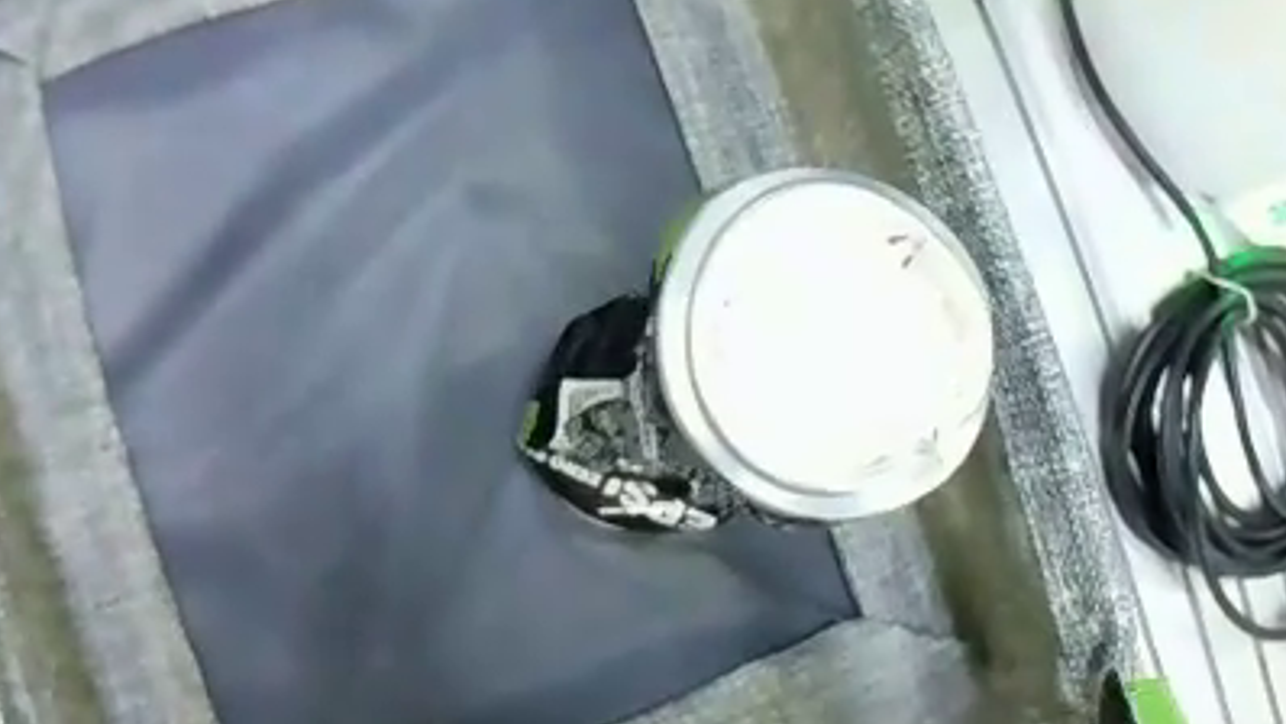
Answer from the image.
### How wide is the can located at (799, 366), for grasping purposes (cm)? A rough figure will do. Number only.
5

